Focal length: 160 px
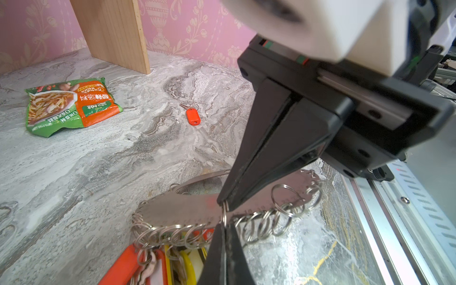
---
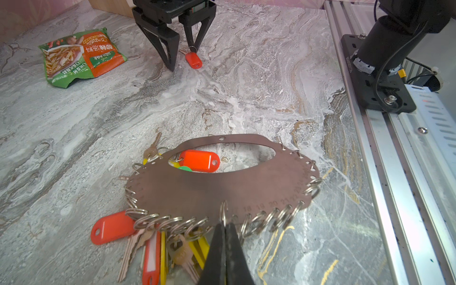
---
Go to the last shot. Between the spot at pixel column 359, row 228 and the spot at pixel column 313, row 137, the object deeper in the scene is the spot at pixel column 313, row 137.
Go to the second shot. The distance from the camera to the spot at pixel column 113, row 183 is 18 centimetres.
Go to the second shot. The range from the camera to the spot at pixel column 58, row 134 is 22 centimetres.
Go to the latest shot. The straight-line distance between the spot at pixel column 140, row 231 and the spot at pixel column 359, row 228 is 21 centimetres.
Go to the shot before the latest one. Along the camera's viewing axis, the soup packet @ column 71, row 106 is 27 centimetres out.
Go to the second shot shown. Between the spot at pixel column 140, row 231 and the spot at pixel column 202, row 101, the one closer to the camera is the spot at pixel column 140, row 231.
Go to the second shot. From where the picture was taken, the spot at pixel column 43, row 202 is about 17 centimetres away.
